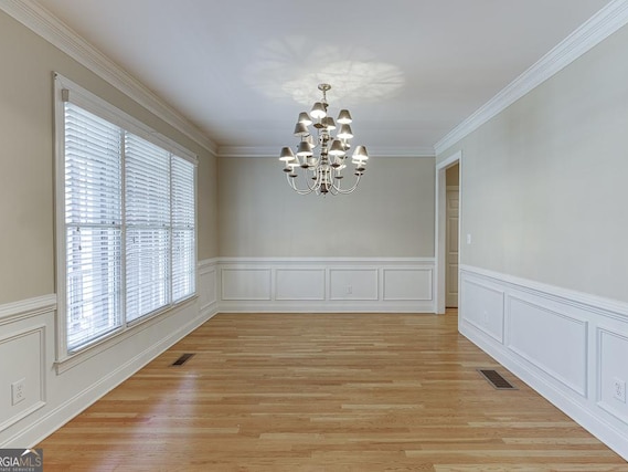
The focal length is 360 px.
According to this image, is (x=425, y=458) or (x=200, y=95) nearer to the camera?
(x=425, y=458)

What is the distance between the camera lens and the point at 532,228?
3020 mm

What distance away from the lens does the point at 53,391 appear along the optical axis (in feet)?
7.96

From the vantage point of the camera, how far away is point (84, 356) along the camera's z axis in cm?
272

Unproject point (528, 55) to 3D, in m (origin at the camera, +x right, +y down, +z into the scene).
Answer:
(1.66, -1.39, 2.70)

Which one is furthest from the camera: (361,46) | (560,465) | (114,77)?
(114,77)

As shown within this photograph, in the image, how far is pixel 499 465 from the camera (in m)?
2.03

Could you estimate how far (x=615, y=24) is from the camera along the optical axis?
212cm

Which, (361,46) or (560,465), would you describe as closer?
(560,465)

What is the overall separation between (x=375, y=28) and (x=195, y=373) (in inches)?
128

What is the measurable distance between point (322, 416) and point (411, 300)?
3.60 meters

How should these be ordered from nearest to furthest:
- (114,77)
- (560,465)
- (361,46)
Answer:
1. (560,465)
2. (361,46)
3. (114,77)

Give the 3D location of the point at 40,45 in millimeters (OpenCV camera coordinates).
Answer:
(-1736, -1205, 2317)

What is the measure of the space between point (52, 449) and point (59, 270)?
1102 mm

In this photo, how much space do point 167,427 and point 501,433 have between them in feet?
7.45

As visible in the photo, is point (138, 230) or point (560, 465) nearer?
point (560, 465)

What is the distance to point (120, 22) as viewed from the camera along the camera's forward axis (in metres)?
2.37

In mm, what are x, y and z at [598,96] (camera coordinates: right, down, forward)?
(1870, -912, 2273)

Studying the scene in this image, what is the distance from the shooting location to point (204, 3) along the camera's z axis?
2.14 meters

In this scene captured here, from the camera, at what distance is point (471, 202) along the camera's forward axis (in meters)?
4.34

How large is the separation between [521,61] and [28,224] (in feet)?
12.1

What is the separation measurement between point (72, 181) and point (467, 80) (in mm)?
3302

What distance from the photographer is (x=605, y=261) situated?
2.21m
